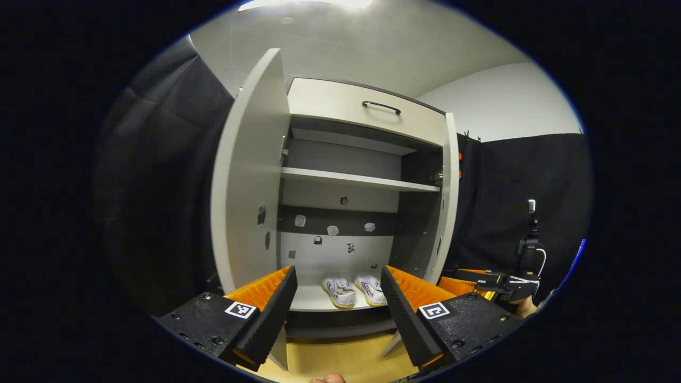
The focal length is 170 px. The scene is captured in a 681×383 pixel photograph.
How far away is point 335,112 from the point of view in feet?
1.327

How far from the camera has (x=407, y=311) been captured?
0.226 feet

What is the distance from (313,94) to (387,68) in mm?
1653

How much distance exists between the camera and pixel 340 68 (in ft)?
4.692

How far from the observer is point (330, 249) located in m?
0.674

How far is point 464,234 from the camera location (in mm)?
687

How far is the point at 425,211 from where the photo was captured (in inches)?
21.77

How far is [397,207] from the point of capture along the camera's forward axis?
72.1 centimetres

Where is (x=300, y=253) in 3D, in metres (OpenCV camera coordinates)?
(-0.165, 0.281, 0.652)

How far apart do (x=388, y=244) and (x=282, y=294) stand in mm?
700

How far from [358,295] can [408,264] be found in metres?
0.241

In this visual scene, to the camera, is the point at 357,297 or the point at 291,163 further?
the point at 291,163

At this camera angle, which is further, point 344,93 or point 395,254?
point 395,254

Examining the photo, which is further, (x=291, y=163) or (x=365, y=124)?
(x=291, y=163)

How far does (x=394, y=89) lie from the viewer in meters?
1.734

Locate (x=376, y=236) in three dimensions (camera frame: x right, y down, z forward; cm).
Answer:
(15.6, 21.1, 70.9)

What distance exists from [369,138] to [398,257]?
0.559 metres
